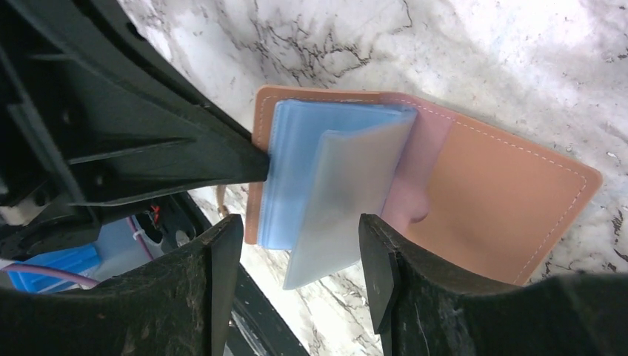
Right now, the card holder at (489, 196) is 9.0 centimeters from the gripper tips.
